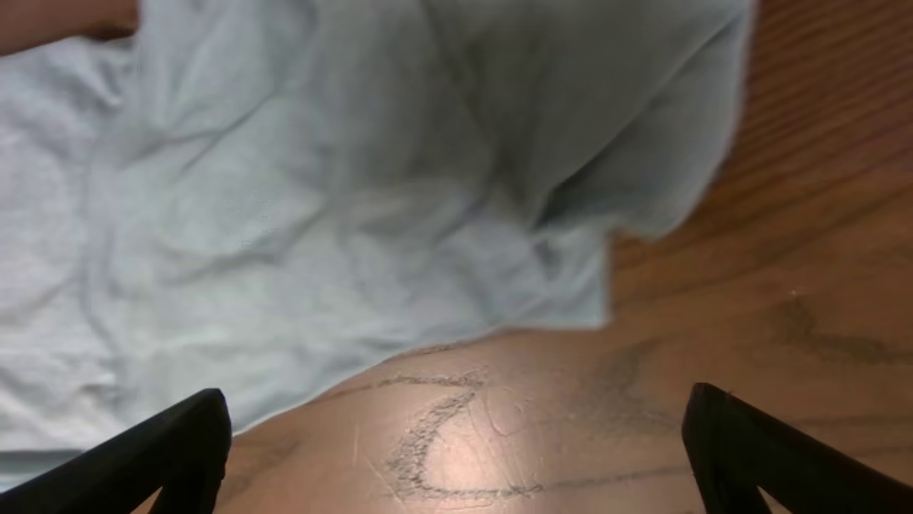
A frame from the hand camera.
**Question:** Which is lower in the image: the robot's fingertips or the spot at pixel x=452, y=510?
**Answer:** the spot at pixel x=452, y=510

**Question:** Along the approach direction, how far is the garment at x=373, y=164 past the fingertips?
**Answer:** 11.7 centimeters

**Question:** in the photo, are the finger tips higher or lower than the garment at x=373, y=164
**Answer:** lower

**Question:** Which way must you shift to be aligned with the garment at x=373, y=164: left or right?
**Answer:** left

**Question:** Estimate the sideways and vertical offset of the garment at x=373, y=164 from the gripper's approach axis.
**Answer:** 3.3 centimeters to the left / 2.6 centimeters up

